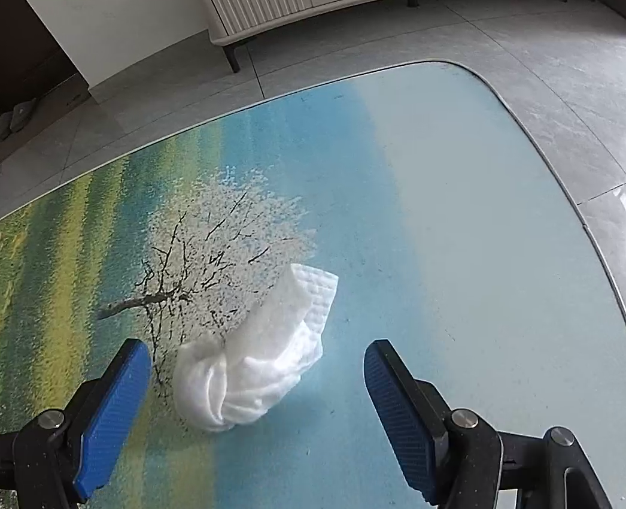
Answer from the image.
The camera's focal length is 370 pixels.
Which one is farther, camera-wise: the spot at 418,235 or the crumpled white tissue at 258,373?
the spot at 418,235
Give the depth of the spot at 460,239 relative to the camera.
0.156 metres
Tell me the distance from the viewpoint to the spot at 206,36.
1.202 metres
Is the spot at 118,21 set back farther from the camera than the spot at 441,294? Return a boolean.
true
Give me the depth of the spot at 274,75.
1.064 metres
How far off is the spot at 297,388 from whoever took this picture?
0.140 metres
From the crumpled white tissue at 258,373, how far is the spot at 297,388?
0.028 metres
